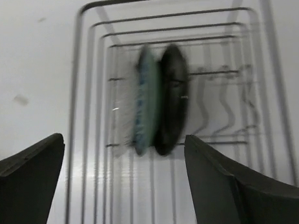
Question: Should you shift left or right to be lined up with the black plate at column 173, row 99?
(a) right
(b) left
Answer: (a) right

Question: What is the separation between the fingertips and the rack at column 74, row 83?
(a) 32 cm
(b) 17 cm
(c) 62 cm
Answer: (a) 32 cm

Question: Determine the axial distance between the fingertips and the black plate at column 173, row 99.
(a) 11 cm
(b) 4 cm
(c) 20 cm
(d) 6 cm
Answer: (a) 11 cm

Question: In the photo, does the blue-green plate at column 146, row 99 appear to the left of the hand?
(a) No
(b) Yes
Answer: (a) No

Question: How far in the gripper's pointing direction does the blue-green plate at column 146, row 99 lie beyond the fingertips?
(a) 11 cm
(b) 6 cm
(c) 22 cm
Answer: (a) 11 cm

